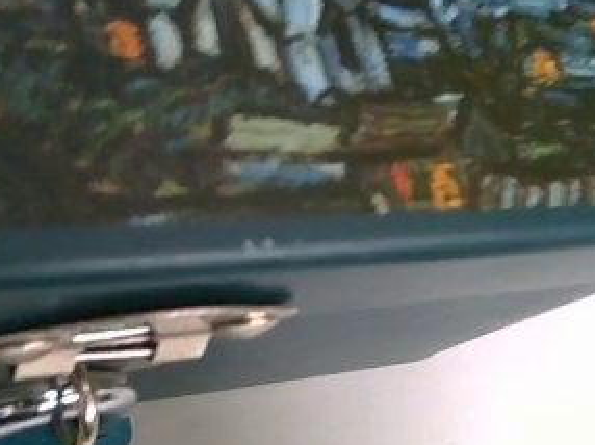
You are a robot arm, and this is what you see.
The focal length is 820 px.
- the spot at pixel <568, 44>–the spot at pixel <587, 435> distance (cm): 11
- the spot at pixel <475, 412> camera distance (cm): 15
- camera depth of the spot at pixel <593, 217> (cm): 7
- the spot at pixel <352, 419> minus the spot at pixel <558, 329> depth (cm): -3
